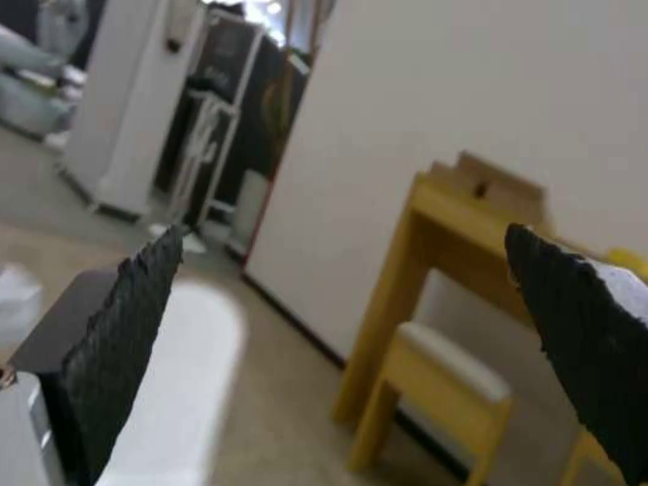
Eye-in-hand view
Question: What's the distance from my viewpoint to the spot at (480, 441)? Give it in cm.
Answer: 113 cm

Question: What's the depth of the spot at (527, 433) in this frame? Give it in cm.
Answer: 157 cm

Question: Depth comparison between the spot at (233, 17) and the spot at (621, 85): which is farther?
Answer: The spot at (233, 17)

Question: Given the spot at (326, 475) and the spot at (56, 105), return the one farther from the camera.
Answer: The spot at (56, 105)

Question: the spot at (273, 478) further than 70 cm from cam
Answer: Yes

Question: How far is the spot at (480, 441) located from the spot at (621, 85)? Give it in cm.
Answer: 115 cm

